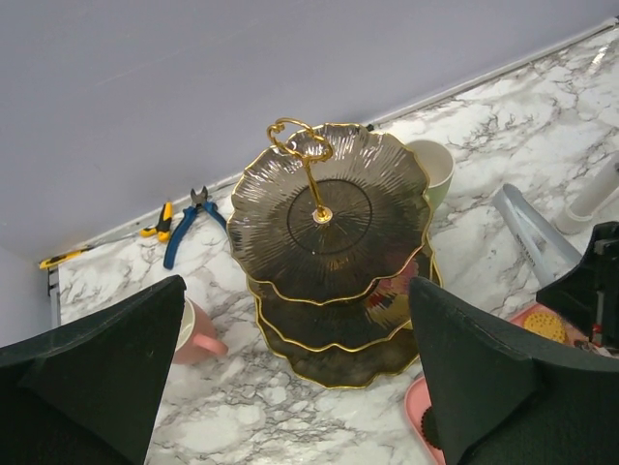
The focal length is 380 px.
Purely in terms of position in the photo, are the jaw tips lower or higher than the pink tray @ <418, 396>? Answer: Higher
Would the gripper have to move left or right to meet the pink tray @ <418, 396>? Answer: right
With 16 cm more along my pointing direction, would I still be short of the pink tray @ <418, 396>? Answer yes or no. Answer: No
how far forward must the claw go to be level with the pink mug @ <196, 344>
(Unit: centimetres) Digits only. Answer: 11.1
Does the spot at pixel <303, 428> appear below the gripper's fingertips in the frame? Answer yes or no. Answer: Yes
